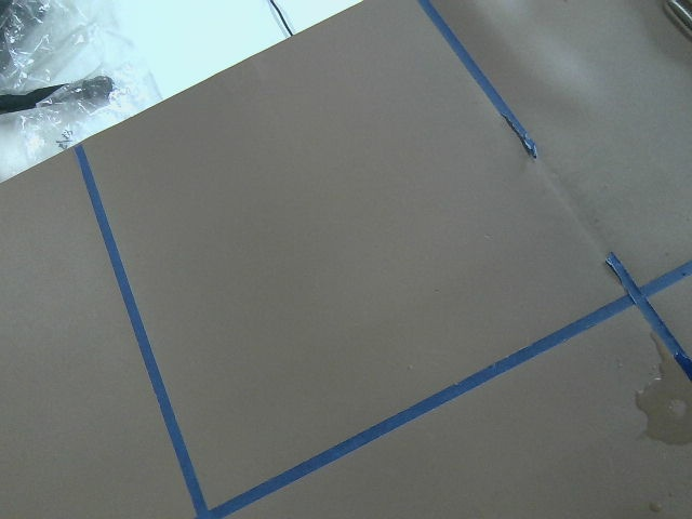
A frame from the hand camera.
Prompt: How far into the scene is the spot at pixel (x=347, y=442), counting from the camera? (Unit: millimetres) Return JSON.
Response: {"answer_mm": 413}

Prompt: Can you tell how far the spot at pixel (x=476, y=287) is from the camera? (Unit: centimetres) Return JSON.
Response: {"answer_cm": 43.7}

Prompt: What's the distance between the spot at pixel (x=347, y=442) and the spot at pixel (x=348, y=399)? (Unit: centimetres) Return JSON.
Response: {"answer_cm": 3.4}

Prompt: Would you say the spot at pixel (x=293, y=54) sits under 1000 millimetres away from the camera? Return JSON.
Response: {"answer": true}

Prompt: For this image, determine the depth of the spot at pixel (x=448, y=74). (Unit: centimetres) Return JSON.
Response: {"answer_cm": 50.2}

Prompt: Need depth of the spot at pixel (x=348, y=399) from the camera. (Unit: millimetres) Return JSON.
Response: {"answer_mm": 423}

